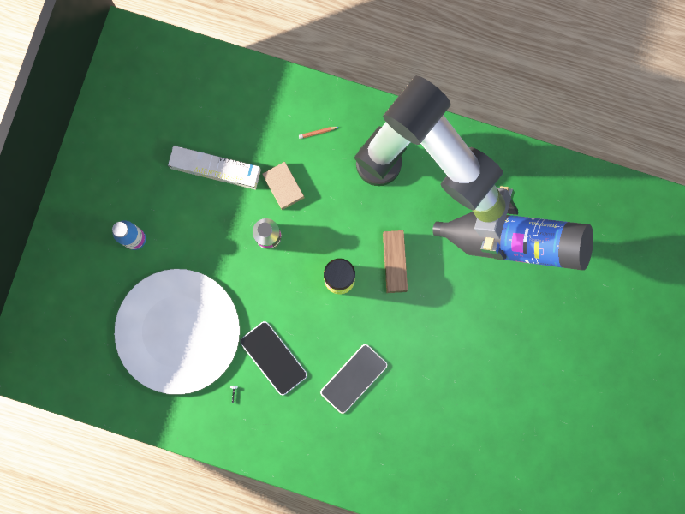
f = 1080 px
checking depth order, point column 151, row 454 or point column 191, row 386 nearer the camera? point column 191, row 386
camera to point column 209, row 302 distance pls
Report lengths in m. 2.34
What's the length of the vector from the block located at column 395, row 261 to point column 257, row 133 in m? 0.42
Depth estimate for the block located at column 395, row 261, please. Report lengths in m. 2.30
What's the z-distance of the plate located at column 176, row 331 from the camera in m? 2.33
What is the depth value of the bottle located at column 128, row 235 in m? 2.23
